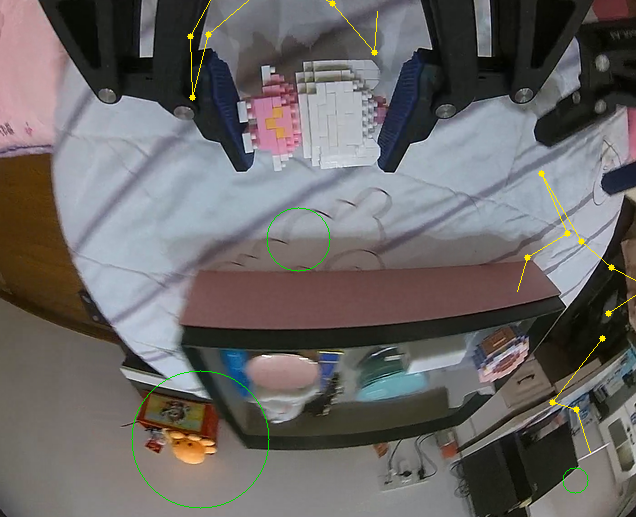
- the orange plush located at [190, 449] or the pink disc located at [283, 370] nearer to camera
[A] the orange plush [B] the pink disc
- B
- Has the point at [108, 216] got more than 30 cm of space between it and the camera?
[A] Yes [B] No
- B
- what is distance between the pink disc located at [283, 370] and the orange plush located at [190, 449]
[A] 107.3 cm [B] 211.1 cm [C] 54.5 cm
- A
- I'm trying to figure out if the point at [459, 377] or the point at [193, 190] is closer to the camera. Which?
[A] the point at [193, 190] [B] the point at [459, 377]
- A
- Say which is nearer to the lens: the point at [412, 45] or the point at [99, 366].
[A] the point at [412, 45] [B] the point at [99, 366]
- A
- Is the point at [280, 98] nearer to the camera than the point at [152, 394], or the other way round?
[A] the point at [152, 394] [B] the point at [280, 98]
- B
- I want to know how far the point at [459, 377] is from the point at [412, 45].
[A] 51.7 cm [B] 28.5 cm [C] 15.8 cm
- B
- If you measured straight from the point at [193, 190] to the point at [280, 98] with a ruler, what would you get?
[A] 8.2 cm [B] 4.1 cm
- A
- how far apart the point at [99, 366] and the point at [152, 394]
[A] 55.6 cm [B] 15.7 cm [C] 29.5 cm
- A
